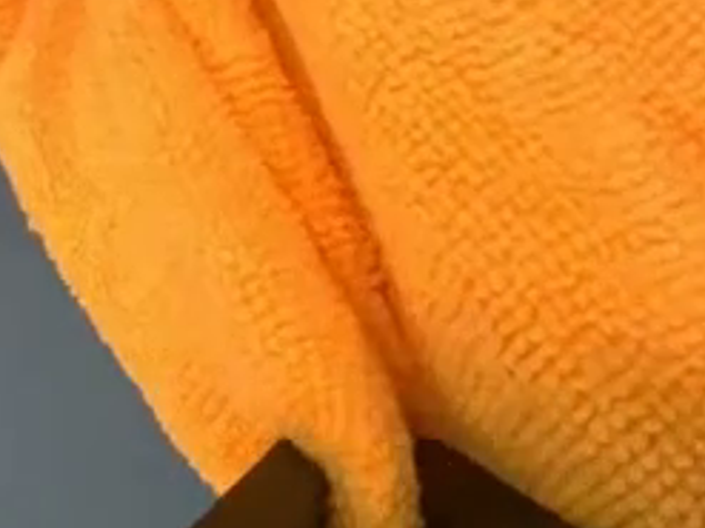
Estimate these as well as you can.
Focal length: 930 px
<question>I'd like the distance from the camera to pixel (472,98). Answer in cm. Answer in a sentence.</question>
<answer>It's roughly 11.3 centimetres from the lens.</answer>
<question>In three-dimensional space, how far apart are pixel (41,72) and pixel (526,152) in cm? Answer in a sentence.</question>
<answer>My estimate is 7.0 centimetres.</answer>
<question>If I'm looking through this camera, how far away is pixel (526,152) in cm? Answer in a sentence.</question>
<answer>Its depth is about 11.1 centimetres.</answer>
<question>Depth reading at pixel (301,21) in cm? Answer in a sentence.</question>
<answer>Its depth is about 12.0 centimetres.</answer>
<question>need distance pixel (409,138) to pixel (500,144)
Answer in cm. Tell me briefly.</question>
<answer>1.1 centimetres</answer>
